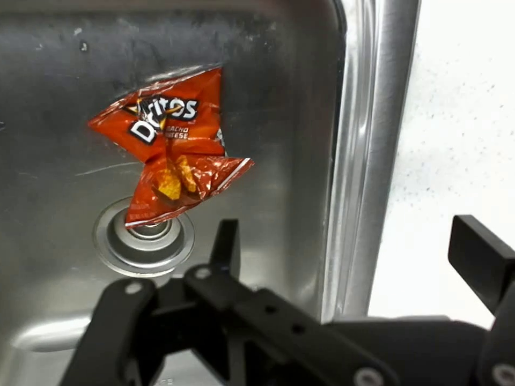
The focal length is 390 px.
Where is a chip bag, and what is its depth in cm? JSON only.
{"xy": [161, 121], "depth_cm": 35.5}
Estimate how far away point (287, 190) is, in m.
0.453
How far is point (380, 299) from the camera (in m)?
0.403
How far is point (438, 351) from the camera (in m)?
0.083
